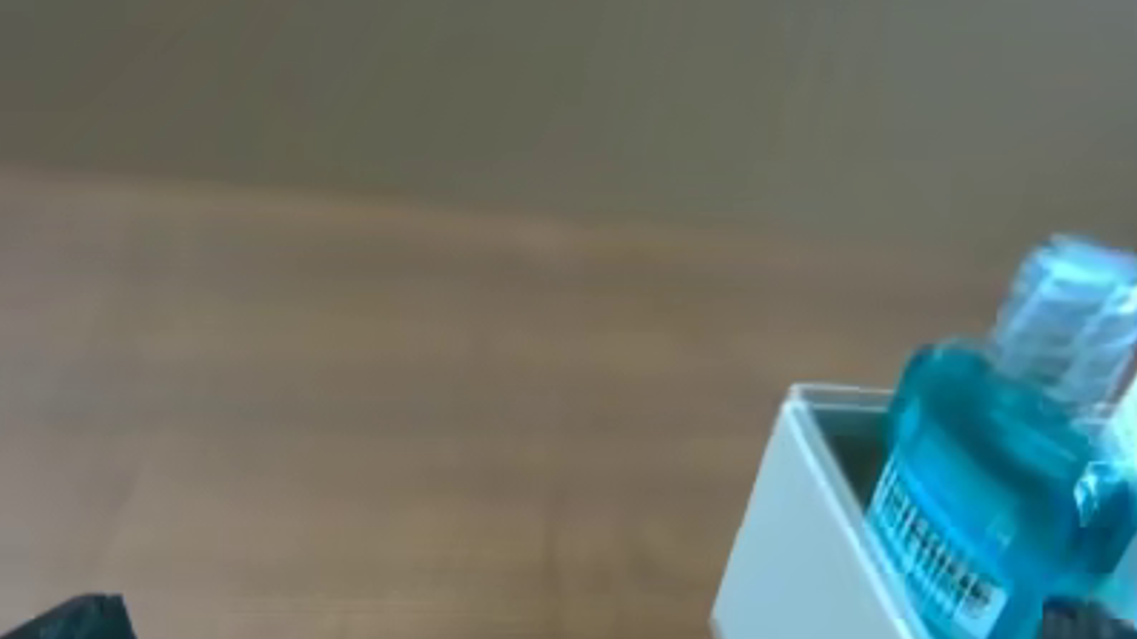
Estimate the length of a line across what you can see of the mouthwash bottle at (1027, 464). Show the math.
Actual size ≈ 7.0 cm
Edges: (904, 374), (1130, 540)
Size in the image = √((1130 - 904)² + (540 - 374)²) = 280 px
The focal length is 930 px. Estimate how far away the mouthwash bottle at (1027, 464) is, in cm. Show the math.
Distance = focal length · actual size / size in the image = 930 · 7.0 / 280 = 23.2 cm
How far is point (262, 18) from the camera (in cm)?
54.0
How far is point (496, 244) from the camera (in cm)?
58.5
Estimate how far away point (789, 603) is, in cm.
27.5
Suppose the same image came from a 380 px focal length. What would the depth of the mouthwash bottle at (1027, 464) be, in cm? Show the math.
Distance = focal length · actual size / size in the image = 380 · 7.0 / 280 = 9.5 cm
